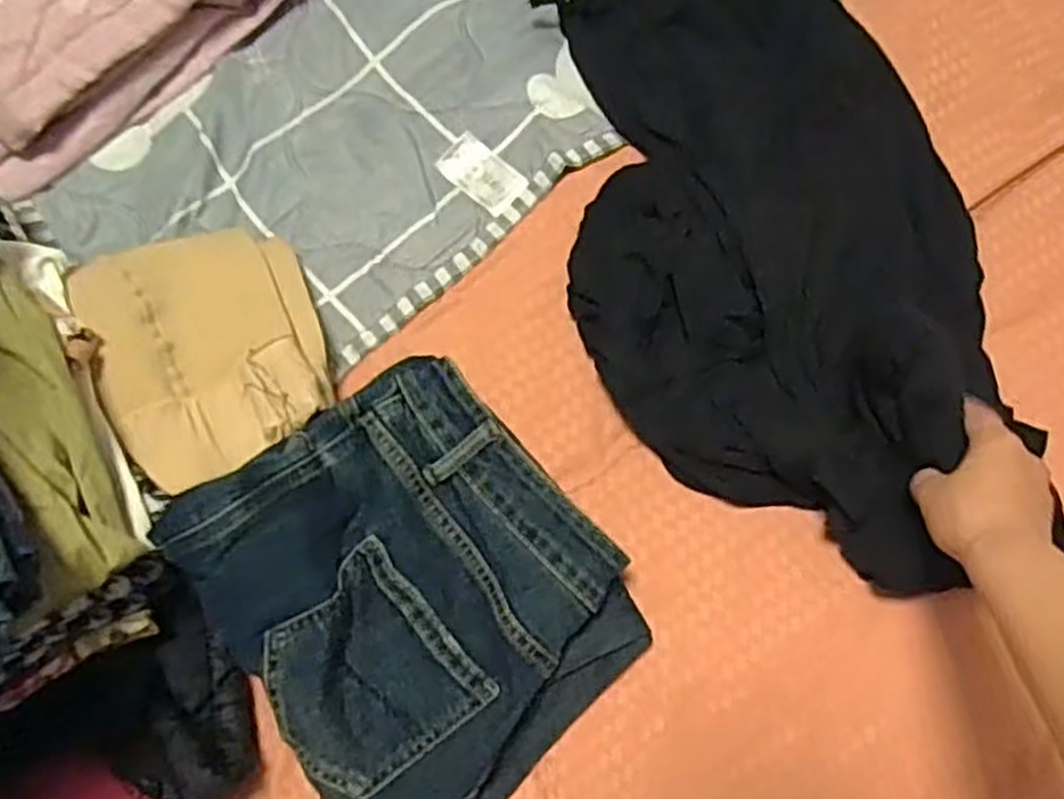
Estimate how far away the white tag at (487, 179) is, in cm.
67.4
